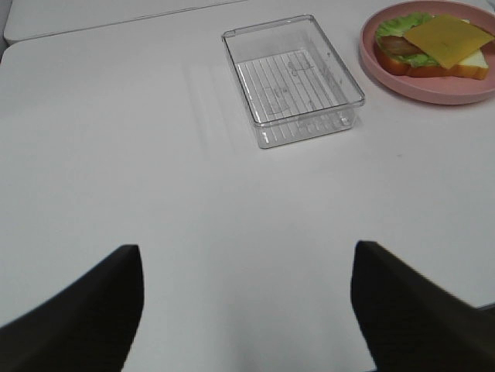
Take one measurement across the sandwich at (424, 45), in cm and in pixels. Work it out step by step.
Actual size ≈ 14.0 cm
Edge pixels: (375, 40), (481, 51)
Size in pixels = √((481 - 375)² + (51 - 40)²) = 107 px
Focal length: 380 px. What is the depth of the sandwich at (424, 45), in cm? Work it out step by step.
Distance from the camera = focal length · actual size / size in pixels = 380 · 14.0 / 107 = 49.7 cm
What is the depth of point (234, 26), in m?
0.629
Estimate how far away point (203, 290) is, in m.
0.361
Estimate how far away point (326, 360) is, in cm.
31.8
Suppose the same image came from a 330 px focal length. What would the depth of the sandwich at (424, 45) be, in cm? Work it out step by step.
Distance from the camera = focal length · actual size / size in pixels = 330 · 14.0 / 107 = 43.2 cm
